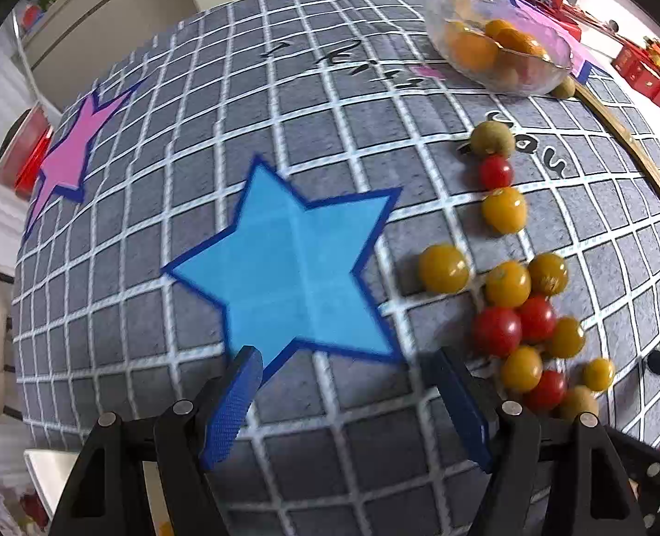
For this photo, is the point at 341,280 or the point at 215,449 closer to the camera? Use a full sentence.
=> Between the point at 341,280 and the point at 215,449, the lens is nearest to the point at 215,449.
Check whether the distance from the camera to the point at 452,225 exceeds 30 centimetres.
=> no
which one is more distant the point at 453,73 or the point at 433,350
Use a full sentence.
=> Between the point at 453,73 and the point at 433,350, the object deeper in the scene is the point at 453,73.
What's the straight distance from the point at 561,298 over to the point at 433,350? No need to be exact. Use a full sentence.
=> The real-world distance between the point at 561,298 and the point at 433,350 is approximately 8 centimetres.
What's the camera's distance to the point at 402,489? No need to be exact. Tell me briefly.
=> The depth of the point at 402,489 is 10 centimetres.
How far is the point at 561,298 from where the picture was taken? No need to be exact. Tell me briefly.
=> The point at 561,298 sits 11 centimetres from the camera.
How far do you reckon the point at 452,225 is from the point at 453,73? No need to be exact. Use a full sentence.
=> Going straight from the point at 452,225 to the point at 453,73 covers 13 centimetres.
